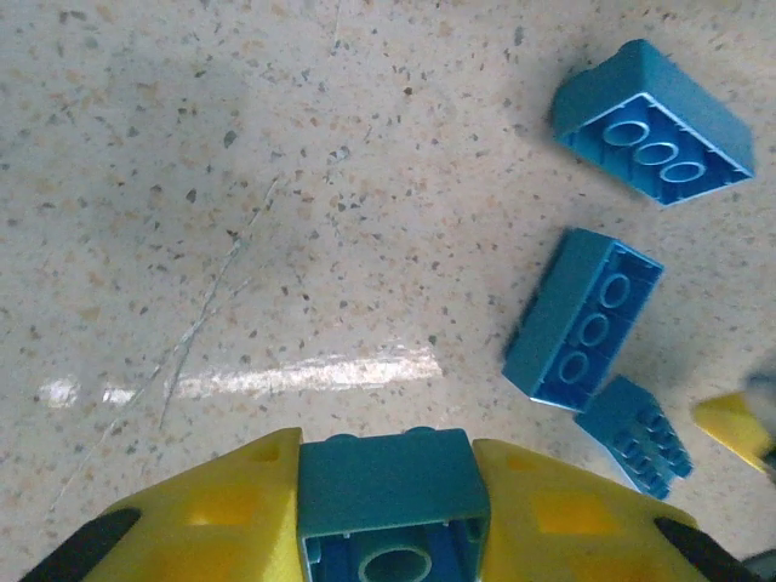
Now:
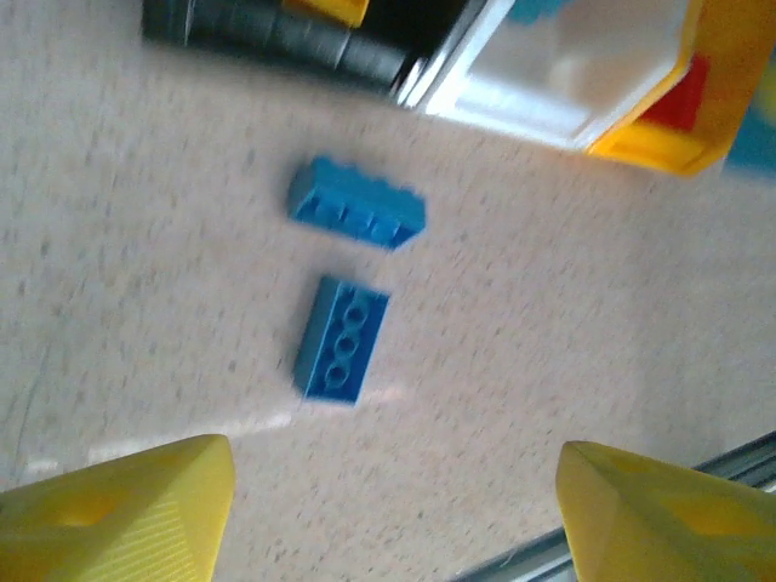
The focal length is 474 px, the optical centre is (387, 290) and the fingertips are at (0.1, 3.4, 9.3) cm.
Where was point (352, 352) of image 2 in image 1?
[597, 340]
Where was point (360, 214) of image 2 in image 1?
[668, 141]
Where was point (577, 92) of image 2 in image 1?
out of view
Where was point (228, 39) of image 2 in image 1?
out of view
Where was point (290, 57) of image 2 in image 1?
out of view
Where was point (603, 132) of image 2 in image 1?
out of view
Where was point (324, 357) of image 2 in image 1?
[565, 343]
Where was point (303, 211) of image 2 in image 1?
[586, 128]
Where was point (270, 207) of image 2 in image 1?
[526, 119]
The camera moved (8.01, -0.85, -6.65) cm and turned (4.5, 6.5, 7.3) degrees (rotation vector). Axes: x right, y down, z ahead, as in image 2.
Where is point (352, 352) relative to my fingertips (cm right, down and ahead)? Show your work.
Match in image 1: (597, 340)
Lens distortion: small
Without the rotation = (597, 340) rotated by (-4.5, -6.5, -7.3) degrees = (544, 352)
Disparity in x = 544 − 352 = 192 px
Pixels from centre = 544 − 387 = 157 px
Depth = (focal length × move right − pixels from centre × move ahead) / disparity = (474 × 8.01 − 157 × (-6.65)) / 192 = (3796.74 − (-1044.05)) / 192 = 4840.79 / 192 = 25.2 cm
Right of the camera = (x − centre x) × depth / focal length = (352 − 387) × 25.2 / 474 = -1.9 cm
Down from the camera = (y − centre y) × depth / focal length = (352 − 290) × 25.2 / 474 = 3.3 cm
From the fingertips = (right, down, depth) − fingertips = (-1.9, 3.3, 25.2) − (0.1, 3.4, 9.3) = (-2.0, -0.1, 15.9) cm
Between the fingers? no
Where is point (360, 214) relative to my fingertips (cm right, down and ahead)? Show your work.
Match in image 1: (668, 141)
Lens distortion: small
Without the rotation = (668, 141) rotated by (-4.5, -6.5, -7.3) degrees = (578, 160)
Disparity in x = 578 − 360 = 218 px
Pixels from centre = 578 − 387 = 191 px
Depth = (focal length × move right − pixels from centre × move ahead) / disparity = (474 × 8.01 − 191 × (-6.65)) / 218 = (3796.74 − (-1270.15)) / 218 = 5066.89 / 218 = 23.2 cm
Right of the camera = (x − centre x) × depth / focal length = (360 − 387) × 23.2 / 474 = -1.3 cm
Down from the camera = (y − centre y) × depth / focal length = (214 − 290) × 23.2 / 474 = -3.7 cm
From the fingertips = (right, down, depth) − fingertips = (-1.3, -3.7, 23.2) − (0.1, 3.4, 9.3) = (-1.4, -7.1, 13.9) cm
Between the fingers? no
